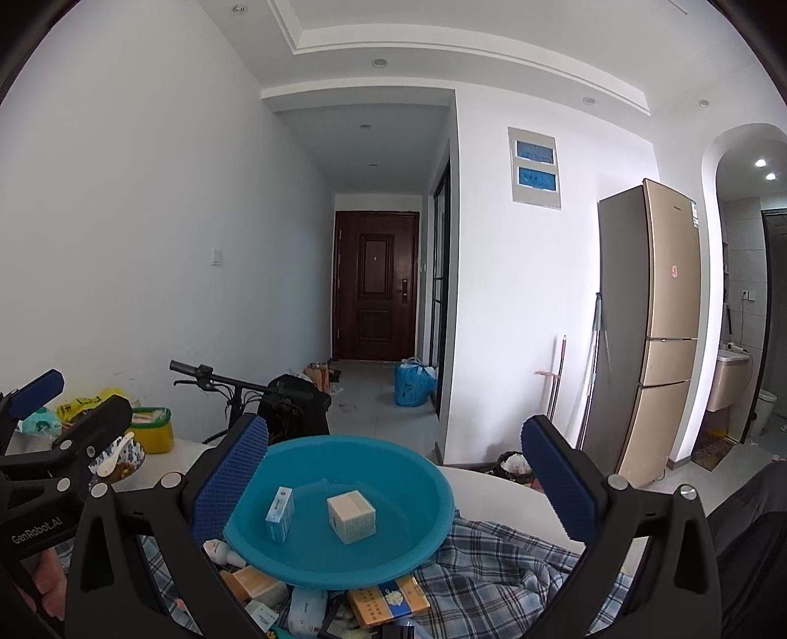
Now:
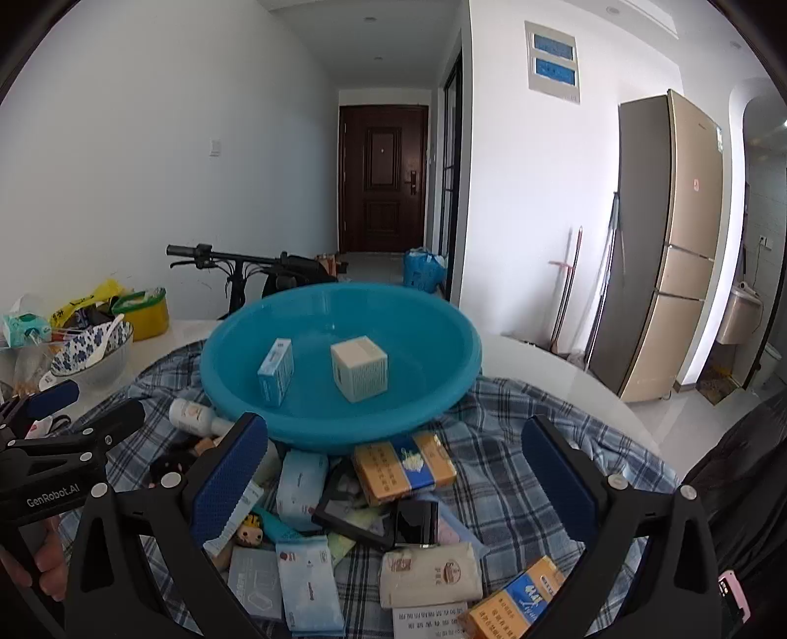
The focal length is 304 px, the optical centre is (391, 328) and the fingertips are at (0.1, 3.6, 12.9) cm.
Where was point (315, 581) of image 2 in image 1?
out of view
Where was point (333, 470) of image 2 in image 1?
[332, 600]
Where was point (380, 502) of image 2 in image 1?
[369, 626]
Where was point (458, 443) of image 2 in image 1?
[432, 580]
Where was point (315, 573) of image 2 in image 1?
out of view
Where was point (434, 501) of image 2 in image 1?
[411, 625]
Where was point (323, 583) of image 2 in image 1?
out of view
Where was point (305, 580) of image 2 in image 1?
out of view
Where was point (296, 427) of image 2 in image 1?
[302, 576]
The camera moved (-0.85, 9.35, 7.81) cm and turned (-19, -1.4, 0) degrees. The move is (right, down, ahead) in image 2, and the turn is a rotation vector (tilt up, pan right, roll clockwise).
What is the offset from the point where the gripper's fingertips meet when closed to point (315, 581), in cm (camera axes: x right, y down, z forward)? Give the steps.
In image 1: out of view, so can't triangulate
Estimated depth ≈ 15.4 cm
Right of the camera ≈ -5.5 cm
Down from the camera ≈ 18.0 cm
Offset = (right, down, depth) - fingertips = (-5.5, 18.0, 15.4) - (0.1, 3.6, 12.9) = (-5.6, 14.4, 2.5) cm
Between the fingers? no
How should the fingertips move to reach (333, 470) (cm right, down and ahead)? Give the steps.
In image 1: (332, 600)
Lens distortion: too large to triangulate
Estimated depth ≈ 26.8 cm
Right of the camera ≈ -5.7 cm
Down from the camera ≈ 13.7 cm
Offset = (right, down, depth) - fingertips = (-5.7, 13.7, 26.8) - (0.1, 3.6, 12.9) = (-5.8, 10.1, 13.9) cm
Between the fingers? no
